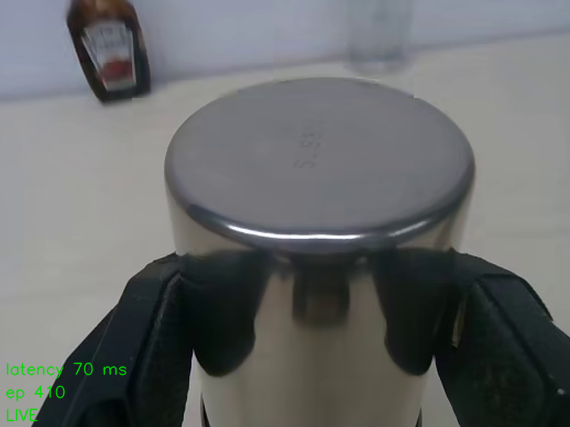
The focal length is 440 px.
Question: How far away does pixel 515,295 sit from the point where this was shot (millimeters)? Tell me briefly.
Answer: The picture puts pixel 515,295 at a depth of 71 millimetres.

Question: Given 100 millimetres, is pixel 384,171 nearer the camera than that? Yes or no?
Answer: Yes

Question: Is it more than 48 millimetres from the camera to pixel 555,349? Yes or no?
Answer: Yes

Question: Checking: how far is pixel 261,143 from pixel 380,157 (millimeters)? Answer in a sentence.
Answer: The actual distance between pixel 261,143 and pixel 380,157 is close to 22 millimetres.

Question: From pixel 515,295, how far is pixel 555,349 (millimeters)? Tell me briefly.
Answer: From pixel 515,295 to pixel 555,349 it is 11 millimetres.

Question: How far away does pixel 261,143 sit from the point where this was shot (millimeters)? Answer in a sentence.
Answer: The estimated depth of pixel 261,143 from the camera is 81 millimetres.

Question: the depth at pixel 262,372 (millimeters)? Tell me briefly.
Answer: Looking through the camera, pixel 262,372 is about 75 millimetres away.

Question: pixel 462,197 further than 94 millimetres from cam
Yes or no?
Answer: No

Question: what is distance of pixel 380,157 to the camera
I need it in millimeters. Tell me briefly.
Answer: Pixel 380,157 appears at a camera distance of 77 millimetres.

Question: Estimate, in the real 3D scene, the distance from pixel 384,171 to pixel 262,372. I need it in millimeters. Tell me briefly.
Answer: Between pixel 384,171 and pixel 262,372, the distance is 41 millimetres.

